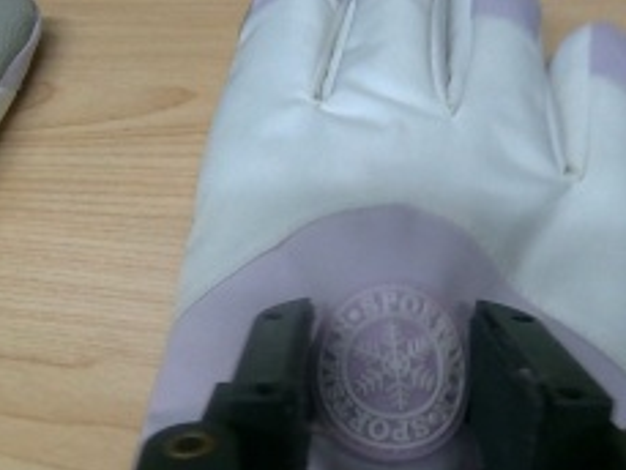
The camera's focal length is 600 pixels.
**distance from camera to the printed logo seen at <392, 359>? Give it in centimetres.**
Roughly 9.8 cm.

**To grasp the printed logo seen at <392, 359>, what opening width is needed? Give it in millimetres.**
Close to 24 mm.

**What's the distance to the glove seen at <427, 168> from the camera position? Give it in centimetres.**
It's about 11.0 cm away.

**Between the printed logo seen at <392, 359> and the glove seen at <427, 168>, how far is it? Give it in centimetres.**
Somewhere around 3.7 cm.

